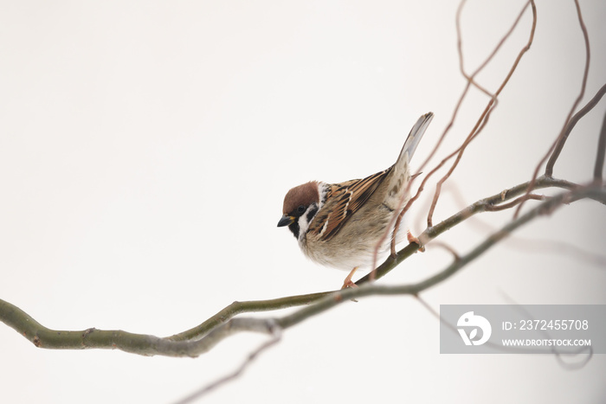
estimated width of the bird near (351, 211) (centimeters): 5.8
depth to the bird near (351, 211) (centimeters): 45.7
